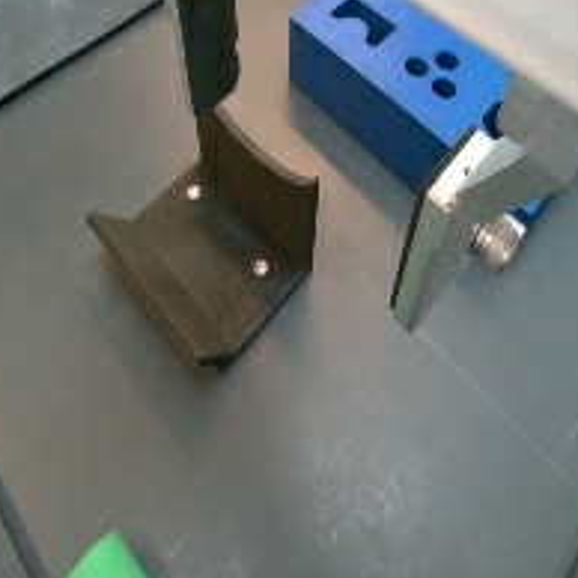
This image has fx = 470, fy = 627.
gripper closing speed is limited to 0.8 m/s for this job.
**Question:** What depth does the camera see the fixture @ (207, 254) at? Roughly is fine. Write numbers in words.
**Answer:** thirty-four centimetres

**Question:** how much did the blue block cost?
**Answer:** i can't tell its price from a photo.

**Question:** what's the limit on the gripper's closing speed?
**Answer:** it's limited to 0.8 m/s.

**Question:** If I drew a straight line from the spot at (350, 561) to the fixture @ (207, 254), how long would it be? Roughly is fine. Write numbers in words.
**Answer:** eighteen centimetres

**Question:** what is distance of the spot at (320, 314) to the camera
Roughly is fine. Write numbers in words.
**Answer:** thirty-three centimetres

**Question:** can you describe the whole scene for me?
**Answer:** a dark, angled holder with two screws in it sits on a scuffed grey surface, with gripper fingers reaching in from the top and right. behind it is a blue block with holes and cutouts in its top. a bit of something green pokes in at the bottom left.

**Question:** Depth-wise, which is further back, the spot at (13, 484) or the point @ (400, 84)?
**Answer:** the point @ (400, 84)

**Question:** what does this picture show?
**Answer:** it's a close view of a gripper over a grey work surface with a dark screwed-down holder and a blue block with holes.

